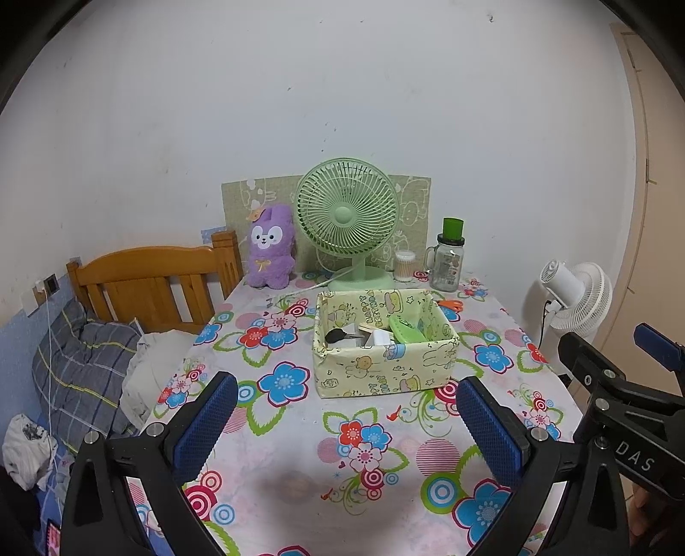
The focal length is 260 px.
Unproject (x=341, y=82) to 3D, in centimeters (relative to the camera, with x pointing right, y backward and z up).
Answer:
(-1.2, -52.0, 57.1)

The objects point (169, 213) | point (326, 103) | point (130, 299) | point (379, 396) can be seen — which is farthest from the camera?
point (130, 299)

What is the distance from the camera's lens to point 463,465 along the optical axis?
0.256m

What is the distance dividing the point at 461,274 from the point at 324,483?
69.2cm

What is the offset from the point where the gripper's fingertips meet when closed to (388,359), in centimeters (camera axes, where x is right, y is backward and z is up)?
(5.5, -19.7, -4.2)

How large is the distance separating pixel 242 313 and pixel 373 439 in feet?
1.366

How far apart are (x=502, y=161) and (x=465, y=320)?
0.513 m

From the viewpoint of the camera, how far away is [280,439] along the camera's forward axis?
1.004 ft

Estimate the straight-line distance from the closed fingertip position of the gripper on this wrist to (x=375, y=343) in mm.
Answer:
243

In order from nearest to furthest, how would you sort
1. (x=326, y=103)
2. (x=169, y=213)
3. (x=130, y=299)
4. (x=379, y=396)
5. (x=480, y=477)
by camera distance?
(x=480, y=477) → (x=379, y=396) → (x=326, y=103) → (x=169, y=213) → (x=130, y=299)

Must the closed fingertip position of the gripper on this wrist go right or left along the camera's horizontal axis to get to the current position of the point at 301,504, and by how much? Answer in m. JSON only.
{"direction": "left", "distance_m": 0.049}

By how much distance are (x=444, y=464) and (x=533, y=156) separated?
0.880 metres

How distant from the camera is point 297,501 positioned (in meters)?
0.229

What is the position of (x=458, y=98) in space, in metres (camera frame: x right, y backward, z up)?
(0.317, -0.526, 0.564)

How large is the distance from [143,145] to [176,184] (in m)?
0.213

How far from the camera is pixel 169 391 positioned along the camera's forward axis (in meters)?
0.359

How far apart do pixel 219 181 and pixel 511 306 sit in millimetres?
1075

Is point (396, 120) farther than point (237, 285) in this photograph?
No

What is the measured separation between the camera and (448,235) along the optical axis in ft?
1.970

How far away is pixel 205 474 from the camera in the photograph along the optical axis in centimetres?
24.3

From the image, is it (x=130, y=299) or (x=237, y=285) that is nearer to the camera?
(x=237, y=285)

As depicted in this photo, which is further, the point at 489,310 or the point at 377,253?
the point at 377,253

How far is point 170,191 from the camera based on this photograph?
2.112ft

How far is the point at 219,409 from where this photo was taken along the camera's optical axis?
0.296 ft

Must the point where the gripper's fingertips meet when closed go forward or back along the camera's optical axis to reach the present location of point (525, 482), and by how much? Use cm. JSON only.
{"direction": "back", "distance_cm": 8.6}

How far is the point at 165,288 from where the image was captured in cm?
77.4

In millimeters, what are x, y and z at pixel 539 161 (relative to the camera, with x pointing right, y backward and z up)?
(628, -592, 449)
